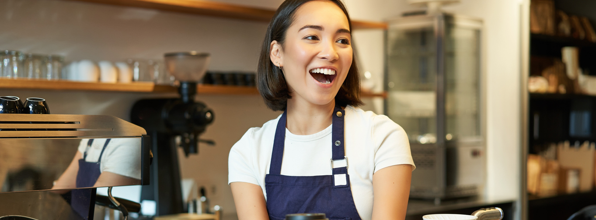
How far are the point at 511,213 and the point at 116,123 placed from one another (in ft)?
10.4

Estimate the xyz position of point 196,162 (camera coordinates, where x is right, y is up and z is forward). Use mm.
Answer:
(-516, -267, 3001)

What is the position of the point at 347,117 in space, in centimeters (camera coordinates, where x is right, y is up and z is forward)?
(12, -2, 139)

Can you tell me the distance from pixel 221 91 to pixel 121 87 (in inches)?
19.3

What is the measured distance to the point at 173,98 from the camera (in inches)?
102

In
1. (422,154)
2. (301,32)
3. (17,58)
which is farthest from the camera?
(422,154)

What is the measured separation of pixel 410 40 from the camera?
3.72 meters

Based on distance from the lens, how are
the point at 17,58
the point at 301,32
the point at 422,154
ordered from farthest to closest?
1. the point at 422,154
2. the point at 17,58
3. the point at 301,32

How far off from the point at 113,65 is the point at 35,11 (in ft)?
1.30

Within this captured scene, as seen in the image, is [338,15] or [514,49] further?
[514,49]

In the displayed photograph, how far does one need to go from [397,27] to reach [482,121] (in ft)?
2.72

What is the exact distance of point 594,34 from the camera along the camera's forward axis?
4.17 meters

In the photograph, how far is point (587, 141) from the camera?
167 inches

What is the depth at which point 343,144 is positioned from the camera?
1.33m

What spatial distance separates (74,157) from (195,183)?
1.84 meters

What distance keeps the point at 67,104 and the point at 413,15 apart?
6.87 ft

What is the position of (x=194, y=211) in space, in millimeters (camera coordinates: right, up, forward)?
(-481, -472, 2746)

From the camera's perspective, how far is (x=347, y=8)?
371 cm

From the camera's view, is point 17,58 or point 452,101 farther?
point 452,101

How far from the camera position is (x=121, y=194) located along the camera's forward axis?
8.59 ft

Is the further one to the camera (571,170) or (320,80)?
(571,170)

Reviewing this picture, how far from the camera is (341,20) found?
1.29 metres

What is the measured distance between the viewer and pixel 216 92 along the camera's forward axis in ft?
9.05
